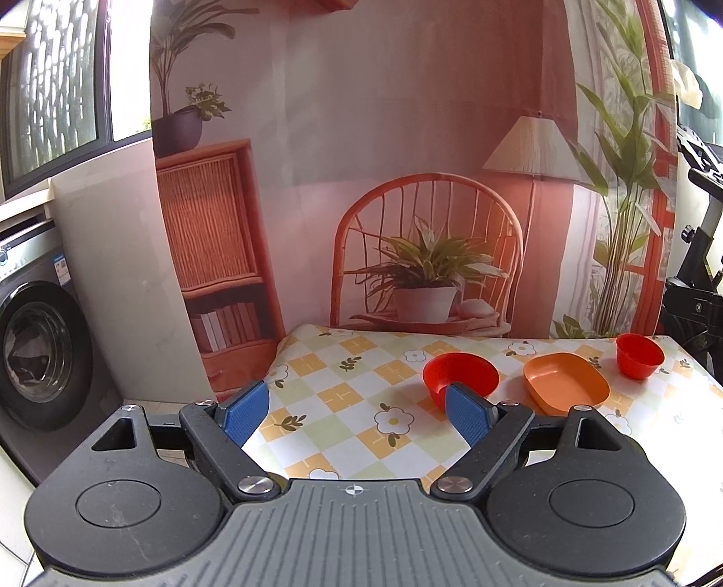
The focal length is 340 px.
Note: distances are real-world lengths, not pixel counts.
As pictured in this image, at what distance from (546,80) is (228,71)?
2.013ft

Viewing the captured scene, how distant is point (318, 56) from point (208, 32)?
228mm

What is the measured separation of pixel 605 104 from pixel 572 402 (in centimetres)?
63.4

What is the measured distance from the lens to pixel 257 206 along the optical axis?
0.616 meters

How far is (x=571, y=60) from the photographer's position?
45.1cm

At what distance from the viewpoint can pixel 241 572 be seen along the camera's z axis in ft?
0.119

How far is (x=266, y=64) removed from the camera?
1.573 ft

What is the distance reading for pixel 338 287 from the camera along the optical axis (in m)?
0.723

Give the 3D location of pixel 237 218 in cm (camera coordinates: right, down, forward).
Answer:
(-23.1, -17.1, 62.6)

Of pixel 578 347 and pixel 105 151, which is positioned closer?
pixel 578 347

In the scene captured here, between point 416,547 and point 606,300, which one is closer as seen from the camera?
point 416,547

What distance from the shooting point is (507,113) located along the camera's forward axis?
52.2 cm

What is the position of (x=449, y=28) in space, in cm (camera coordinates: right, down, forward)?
(17.5, -50.9, 44.7)

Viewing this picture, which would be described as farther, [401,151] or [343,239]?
[343,239]

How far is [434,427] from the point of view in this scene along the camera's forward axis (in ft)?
1.507

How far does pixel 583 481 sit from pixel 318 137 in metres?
0.616

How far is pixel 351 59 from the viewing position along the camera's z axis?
1.586ft
